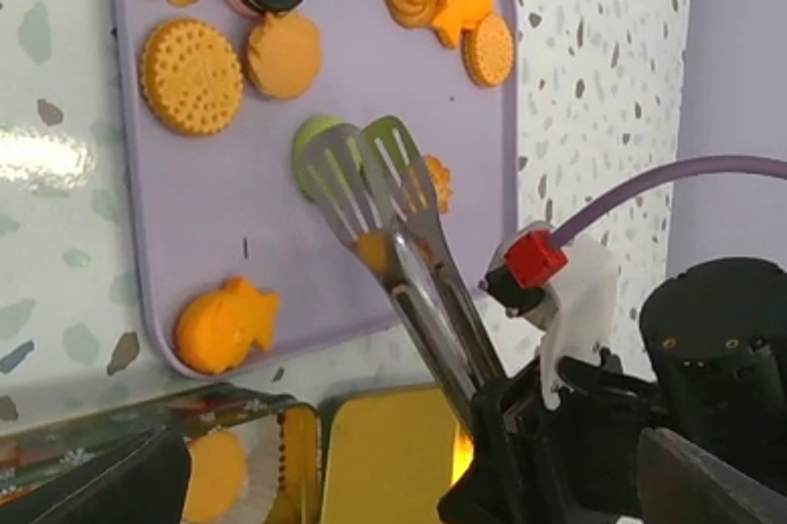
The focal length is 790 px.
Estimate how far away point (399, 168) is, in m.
0.389
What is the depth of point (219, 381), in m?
0.376
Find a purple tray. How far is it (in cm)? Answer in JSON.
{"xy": [221, 211], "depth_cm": 36.5}
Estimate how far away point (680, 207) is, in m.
0.903
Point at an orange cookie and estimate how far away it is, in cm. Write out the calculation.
Location: (189, 65)
Edges: (191, 21), (191, 134)
Apparent size = 134 - 21 = 113 px
True size ≈ 4.7 cm
Depth = focal length · true size / apparent size = 790 · 4.7 / 113 = 32.9 cm
